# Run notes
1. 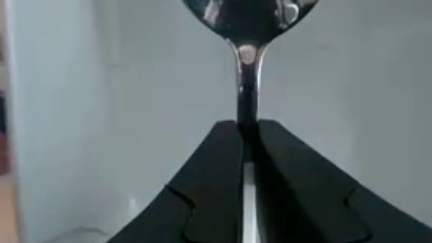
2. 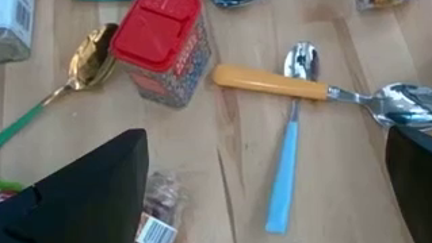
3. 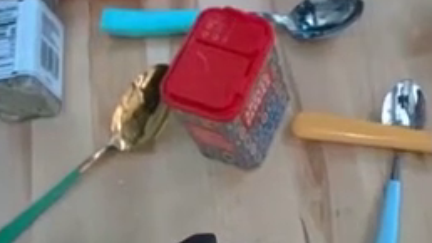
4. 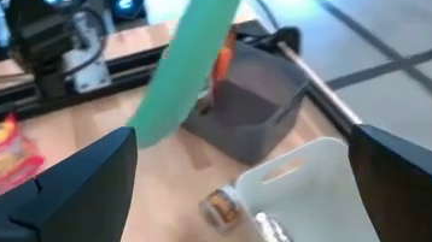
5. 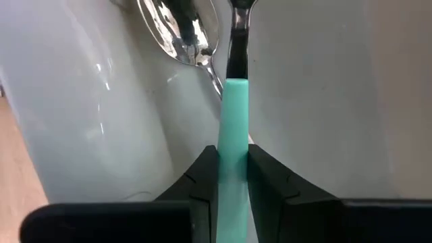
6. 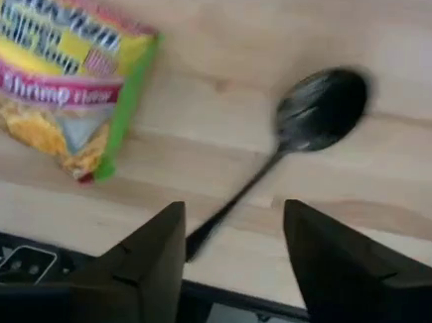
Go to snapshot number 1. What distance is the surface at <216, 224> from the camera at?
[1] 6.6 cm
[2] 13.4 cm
[1]
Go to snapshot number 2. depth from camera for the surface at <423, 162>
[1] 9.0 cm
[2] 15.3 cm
[1]
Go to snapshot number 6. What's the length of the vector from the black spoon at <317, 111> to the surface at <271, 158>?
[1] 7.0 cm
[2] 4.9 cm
[2]
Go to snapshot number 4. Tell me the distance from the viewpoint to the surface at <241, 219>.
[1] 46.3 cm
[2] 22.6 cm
[1]
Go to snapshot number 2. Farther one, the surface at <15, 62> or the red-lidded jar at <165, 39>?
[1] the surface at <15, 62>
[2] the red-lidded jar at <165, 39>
[1]
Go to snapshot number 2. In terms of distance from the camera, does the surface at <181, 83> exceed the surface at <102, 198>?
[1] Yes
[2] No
[1]
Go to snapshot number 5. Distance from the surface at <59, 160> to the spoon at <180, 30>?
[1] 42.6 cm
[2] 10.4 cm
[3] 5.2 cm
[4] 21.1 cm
[2]
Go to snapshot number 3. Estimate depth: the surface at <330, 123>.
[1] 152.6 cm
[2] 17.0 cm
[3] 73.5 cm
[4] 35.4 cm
[4]
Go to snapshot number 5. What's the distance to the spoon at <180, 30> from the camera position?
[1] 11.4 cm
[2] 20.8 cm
[1]
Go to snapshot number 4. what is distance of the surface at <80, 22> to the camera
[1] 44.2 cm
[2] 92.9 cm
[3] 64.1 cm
[3]
